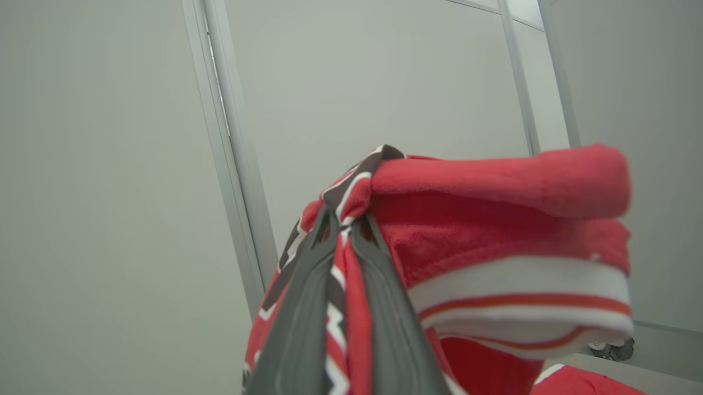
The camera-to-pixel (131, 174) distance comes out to 0.377 m.
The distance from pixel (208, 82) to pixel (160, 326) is 0.381 m.
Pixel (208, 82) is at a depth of 0.438 m.
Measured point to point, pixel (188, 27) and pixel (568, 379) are 0.818 m apart.
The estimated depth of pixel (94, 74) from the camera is 0.361 m.
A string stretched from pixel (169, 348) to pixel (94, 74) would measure 0.405 m.
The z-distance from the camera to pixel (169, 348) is 0.385 m.
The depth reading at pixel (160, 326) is 0.382 m.
